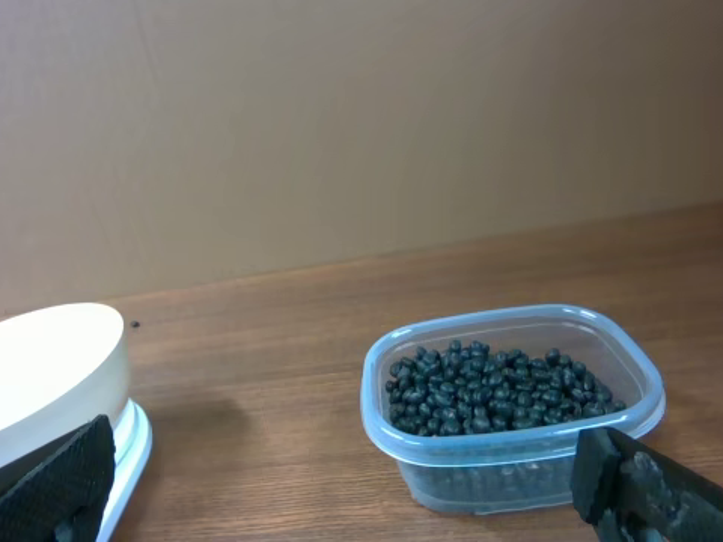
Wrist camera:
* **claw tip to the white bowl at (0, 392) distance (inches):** 16.3
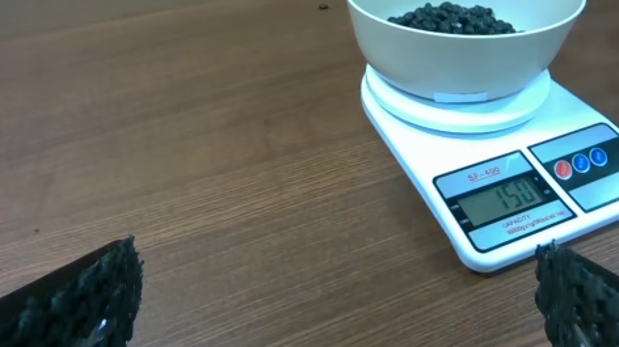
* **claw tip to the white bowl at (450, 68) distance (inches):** 7.5
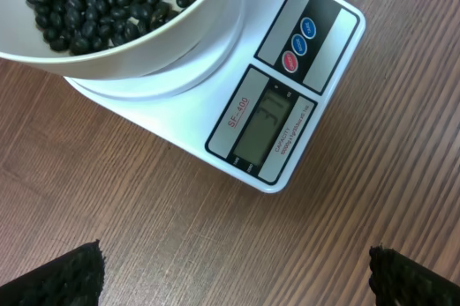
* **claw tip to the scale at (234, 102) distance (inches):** 4.9
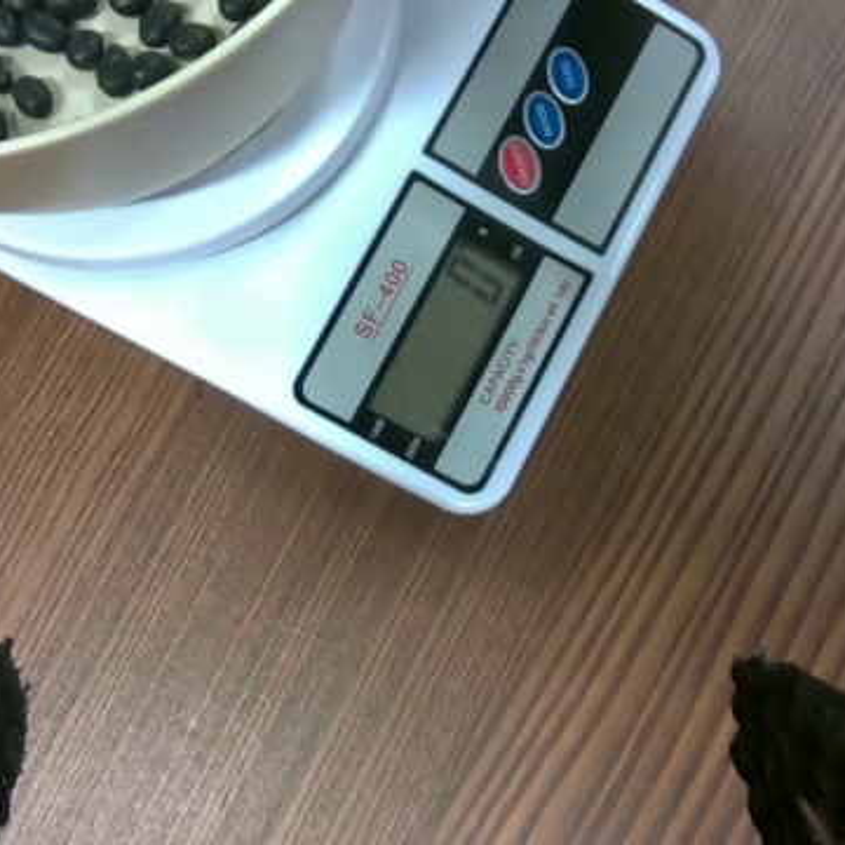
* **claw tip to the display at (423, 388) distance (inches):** 4.4
